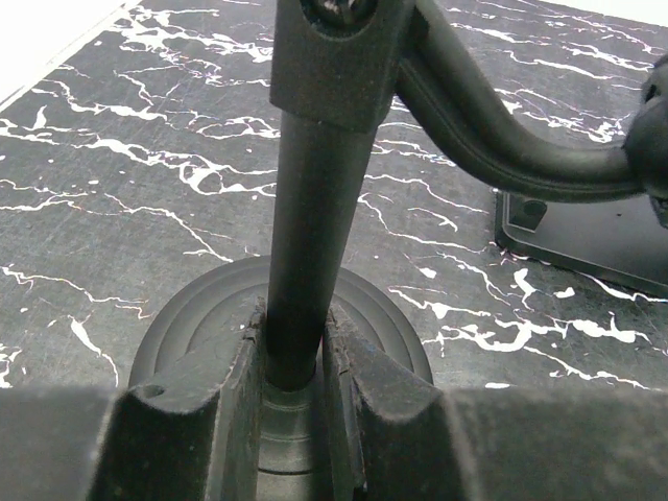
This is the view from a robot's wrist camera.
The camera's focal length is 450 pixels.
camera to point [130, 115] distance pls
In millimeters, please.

267 millimeters.

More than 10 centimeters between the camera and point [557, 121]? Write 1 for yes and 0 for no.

1

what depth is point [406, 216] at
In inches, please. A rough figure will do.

Point [406, 216] sits about 10 inches away.

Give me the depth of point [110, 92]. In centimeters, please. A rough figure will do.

Point [110, 92] sits about 28 centimeters away.

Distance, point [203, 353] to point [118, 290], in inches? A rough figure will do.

Estimated: 5 inches.

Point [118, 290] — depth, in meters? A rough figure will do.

Roughly 0.19 meters.

